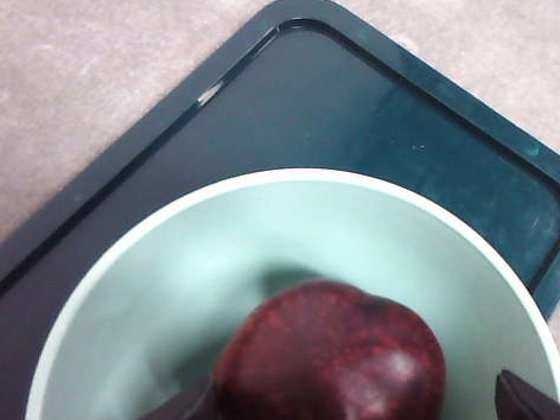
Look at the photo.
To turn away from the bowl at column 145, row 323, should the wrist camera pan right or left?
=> Right.
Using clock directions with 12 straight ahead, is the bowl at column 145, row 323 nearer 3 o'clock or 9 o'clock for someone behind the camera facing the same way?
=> 9 o'clock.
